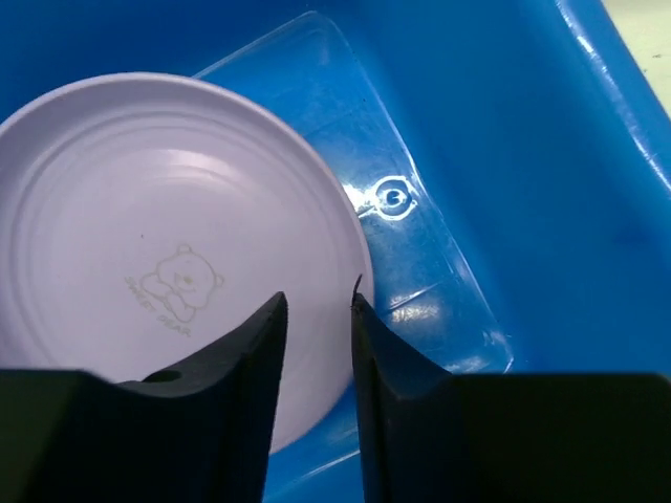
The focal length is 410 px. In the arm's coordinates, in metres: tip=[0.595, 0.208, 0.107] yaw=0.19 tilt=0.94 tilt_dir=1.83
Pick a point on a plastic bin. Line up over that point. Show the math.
Plastic bin: pixel (493, 133)
Going straight down, the gripper lands at: (330, 298)
Gap right in the picture ≈ 0.067 m
Gap up in the picture ≈ 0.067 m
Picture right, in the arm's axes = (cos(yaw), sin(yaw)) = (cos(0.19), sin(0.19)) = (0.982, 0.189)
Picture up, in the arm's axes = (-sin(yaw), cos(yaw)) = (-0.189, 0.982)
Move = gap right · picture right + gap up · picture up = 0.067 · (0.982, 0.189) + 0.067 · (-0.189, 0.982) = (0.053, 0.078) m
Goal = tip + move = (0.595, 0.208) + (0.053, 0.078) = (0.648, 0.286) m
Length of the move = √(0.053² + 0.078²) = 0.094 m
Lined up before moving (within 0.02 m)? 0.094 ≥ 0.02, so no
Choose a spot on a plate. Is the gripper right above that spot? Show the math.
Plate: pixel (164, 203)
Going straight down, the gripper lands at: (330, 298)
Gap right in the picture ≈ -0.077 m
Gap up in the picture ≈ 0.043 m
Picture right, in the arm's axes = (cos(yaw), sin(yaw)) = (cos(0.19), sin(0.19)) = (0.982, 0.189)
Picture up, in the arm's axes = (-sin(yaw), cos(yaw)) = (-0.189, 0.982)
Move = gap right · picture right + gap up · picture up = -0.077 · (0.982, 0.189) + 0.043 · (-0.189, 0.982) = (-0.084, 0.028) m
Goal = tip + move = (0.595, 0.208) + (-0.084, 0.028) = (0.511, 0.236) m
Length of the move = √((-0.084)² + 0.028²) = 0.089 m
Lined up (within 0.02 m)? 0.089 ≥ 0.02, so no
